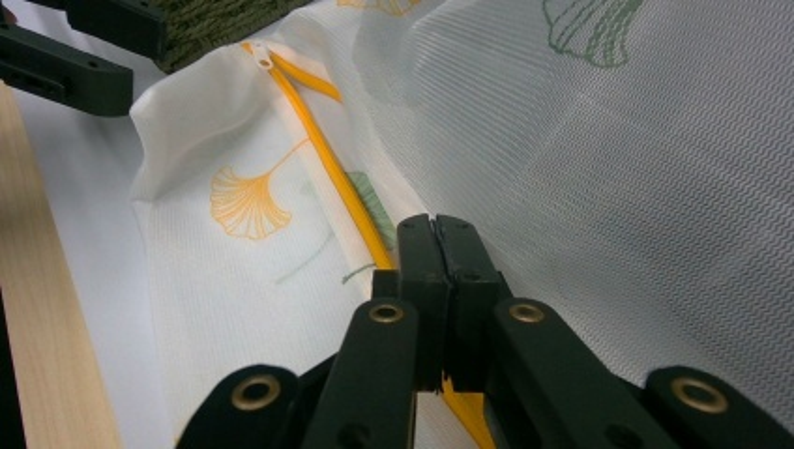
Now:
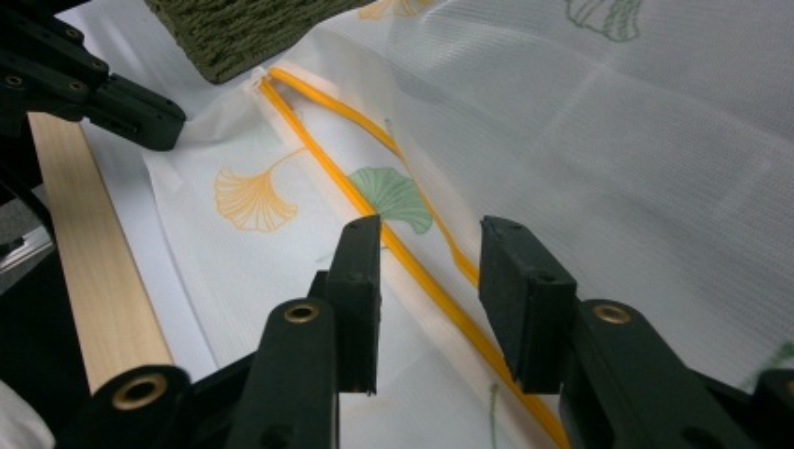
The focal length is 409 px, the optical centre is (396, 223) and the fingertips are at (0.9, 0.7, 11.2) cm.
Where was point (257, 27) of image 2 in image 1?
[214, 10]
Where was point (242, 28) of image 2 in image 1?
[197, 12]
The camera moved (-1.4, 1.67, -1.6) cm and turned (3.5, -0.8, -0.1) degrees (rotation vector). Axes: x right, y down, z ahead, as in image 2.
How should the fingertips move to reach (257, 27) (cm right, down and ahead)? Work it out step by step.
Match in image 1: (214, 10)
Lens distortion: small
Corrected for the turn = (214, 10) rotated by (-3.5, 0.8, 0.1) degrees = (226, 42)
Disparity in x = 226 − 257 = -31 px
Pixels from centre = 226 − 396 = -170 px
Depth = (focal length × move right − pixels from centre × move ahead) ÷ disparity = (409 × (-1.4) − (-170) × (-1.6)) ÷ (-31) = (-572.6 − 272) ÷ (-31) = -844.6 ÷ (-31) = 27.2 cm
Right of the camera ≈ -9.3 cm
Down from the camera ≈ -13.3 cm
From the fingertips = (right, down, depth) − fingertips = (-9.3, -13.3, 27.2) − (0.9, 0.7, 11.2) = (-10.2, -14.0, 16.0) cm
Would closing now pinch that exact spot? no
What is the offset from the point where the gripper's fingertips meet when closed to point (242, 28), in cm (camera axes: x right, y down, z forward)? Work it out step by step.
Match in image 1: (197, 12)
Lens distortion: small
Corrected for the turn = (197, 12) rotated by (-3.5, 0.8, 0.1) degrees = (210, 44)
Disparity in x = 210 − 242 = -32 px
Pixels from centre = 210 − 396 = -186 px
Depth = (focal length × move right − pixels from centre × move ahead) ÷ disparity = (409 × (-1.4) − (-186) × (-1.6)) ÷ (-32) = (-572.6 − 297.6) ÷ (-32) = -870.2 ÷ (-32) = 27.2 cm
Right of the camera = (x − centre x) × depth ÷ focal length = (242 − 396) × 27.2 ÷ 409 = -10.2 cm
Down from the camera = (y − centre y) × depth ÷ focal length = (28 − 223) × 27.2 ÷ 409 = -13.0 cm
From the fingertips = (right, down, depth) − fingertips = (-10.2, -13.0, 27.2) − (0.9, 0.7, 11.2) = (-11.1, -13.7, 16.0) cm
Would closing now pinch that exact spot? no
